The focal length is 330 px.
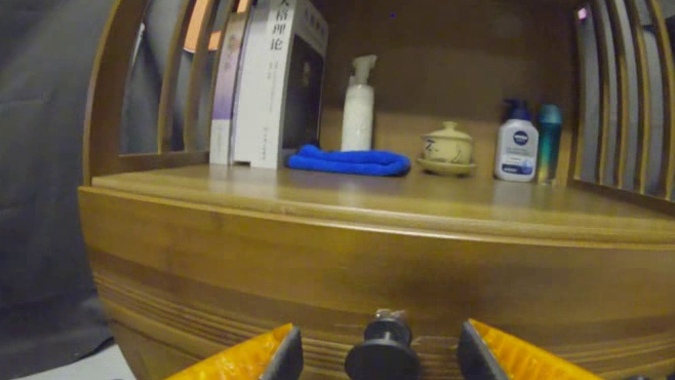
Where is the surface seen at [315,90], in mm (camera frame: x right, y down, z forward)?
(-37, -175, 490)

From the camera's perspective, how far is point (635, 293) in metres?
0.13

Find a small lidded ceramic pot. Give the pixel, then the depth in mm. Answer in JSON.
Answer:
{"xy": [447, 147], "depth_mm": 420}

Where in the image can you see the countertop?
(433, 204)

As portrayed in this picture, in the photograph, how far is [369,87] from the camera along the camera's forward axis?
1.567ft

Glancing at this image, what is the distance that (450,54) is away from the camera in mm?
473

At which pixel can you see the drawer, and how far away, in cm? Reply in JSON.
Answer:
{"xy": [411, 287], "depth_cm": 16.9}

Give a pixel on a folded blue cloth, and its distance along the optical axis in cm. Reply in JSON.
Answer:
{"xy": [349, 160], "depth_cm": 38.5}

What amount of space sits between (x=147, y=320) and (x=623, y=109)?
0.57 meters

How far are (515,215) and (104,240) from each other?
316 millimetres

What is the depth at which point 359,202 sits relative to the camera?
19.9 centimetres

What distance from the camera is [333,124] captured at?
53.5 cm

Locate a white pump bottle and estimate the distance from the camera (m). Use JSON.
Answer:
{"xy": [357, 107], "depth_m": 0.476}

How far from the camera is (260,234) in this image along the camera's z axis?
18.7 centimetres

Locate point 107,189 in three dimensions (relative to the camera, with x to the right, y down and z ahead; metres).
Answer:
(-0.191, -0.002, 0.222)

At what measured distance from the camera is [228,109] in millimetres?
399

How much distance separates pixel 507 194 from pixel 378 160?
0.15 m

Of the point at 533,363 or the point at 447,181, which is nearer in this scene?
the point at 533,363

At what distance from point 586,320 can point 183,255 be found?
26.6 centimetres

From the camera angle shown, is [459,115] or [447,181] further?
[459,115]

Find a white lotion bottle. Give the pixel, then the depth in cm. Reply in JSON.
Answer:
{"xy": [516, 146], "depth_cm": 43.7}

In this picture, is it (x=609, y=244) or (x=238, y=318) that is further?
(x=238, y=318)

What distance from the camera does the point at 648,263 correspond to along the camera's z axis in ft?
0.42
